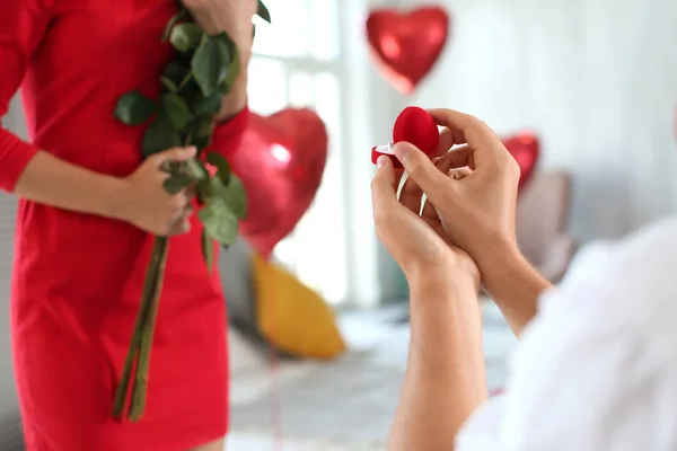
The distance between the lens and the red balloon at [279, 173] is 3.0 m.
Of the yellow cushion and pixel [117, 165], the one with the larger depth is the yellow cushion.
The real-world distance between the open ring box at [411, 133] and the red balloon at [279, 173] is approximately 1.7 m.
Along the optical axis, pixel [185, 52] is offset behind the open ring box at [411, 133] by 0.3 m.
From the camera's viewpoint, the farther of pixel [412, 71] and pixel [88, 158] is pixel [412, 71].
